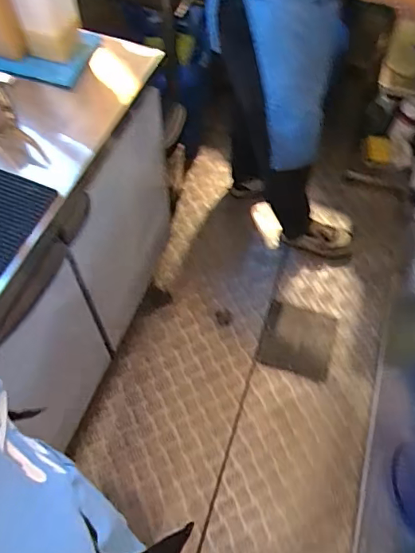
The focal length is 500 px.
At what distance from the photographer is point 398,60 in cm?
142.8

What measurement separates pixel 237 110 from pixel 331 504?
1.33m

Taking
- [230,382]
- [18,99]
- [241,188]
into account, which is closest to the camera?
[18,99]

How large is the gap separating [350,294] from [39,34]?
115.4 cm

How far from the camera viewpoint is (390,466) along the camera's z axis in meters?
1.38

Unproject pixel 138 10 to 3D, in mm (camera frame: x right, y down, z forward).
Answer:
(-210, -803, 1456)

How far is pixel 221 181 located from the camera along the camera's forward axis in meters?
1.75

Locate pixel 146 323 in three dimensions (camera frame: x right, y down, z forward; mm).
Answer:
(-183, 138, 1528)

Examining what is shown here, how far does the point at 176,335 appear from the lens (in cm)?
151.7

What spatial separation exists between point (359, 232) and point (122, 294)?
2.727ft

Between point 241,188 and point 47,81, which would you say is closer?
point 47,81

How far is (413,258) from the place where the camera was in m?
1.59

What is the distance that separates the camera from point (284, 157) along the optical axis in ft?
4.12

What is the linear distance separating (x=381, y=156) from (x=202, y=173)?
0.63 meters

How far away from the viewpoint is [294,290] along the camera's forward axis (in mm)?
1615

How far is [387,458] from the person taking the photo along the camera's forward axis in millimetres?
1404

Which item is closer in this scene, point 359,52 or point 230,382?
point 230,382

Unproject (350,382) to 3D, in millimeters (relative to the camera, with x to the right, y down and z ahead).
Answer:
(409, 299, 1459)

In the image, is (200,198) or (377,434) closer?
(377,434)

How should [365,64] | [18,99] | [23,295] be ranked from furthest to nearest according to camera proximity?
[365,64], [18,99], [23,295]

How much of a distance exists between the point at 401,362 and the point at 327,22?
1.01m

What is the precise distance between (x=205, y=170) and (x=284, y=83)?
715mm

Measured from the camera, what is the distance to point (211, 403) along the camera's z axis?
56.60 inches
